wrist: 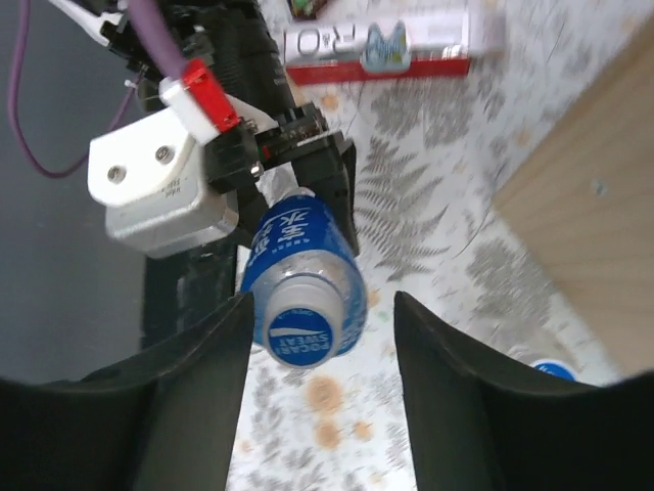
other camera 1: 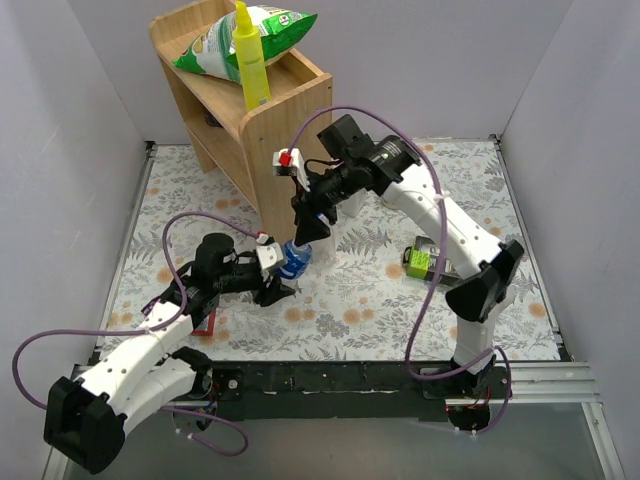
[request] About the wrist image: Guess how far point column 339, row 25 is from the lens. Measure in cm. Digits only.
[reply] 41
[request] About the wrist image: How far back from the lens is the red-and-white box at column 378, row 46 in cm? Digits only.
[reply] 40
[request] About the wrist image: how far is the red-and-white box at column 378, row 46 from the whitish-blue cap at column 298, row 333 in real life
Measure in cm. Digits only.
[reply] 35
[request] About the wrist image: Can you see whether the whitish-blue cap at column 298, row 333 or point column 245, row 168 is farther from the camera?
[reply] whitish-blue cap at column 298, row 333
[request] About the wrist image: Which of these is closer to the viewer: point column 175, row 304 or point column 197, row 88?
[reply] point column 197, row 88
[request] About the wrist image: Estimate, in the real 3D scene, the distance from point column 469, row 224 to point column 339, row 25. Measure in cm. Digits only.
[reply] 24
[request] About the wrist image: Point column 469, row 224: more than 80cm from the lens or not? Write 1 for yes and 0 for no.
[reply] 0
